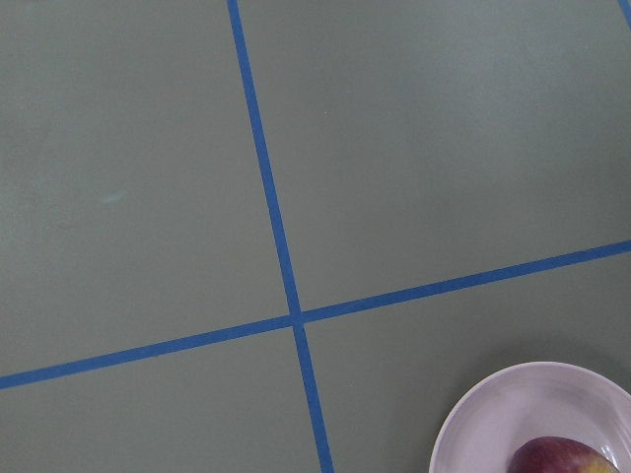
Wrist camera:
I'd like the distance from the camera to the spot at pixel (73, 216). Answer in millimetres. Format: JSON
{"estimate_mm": 418}
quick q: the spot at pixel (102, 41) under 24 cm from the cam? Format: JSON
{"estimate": false}
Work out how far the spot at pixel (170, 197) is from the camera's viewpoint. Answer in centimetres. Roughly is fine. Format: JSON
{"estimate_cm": 42}
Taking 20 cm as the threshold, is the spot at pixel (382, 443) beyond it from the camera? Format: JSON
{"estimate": true}
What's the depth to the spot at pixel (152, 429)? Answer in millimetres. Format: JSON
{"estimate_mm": 381}
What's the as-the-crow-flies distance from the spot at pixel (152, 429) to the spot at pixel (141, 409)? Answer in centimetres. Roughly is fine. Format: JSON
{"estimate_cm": 2}
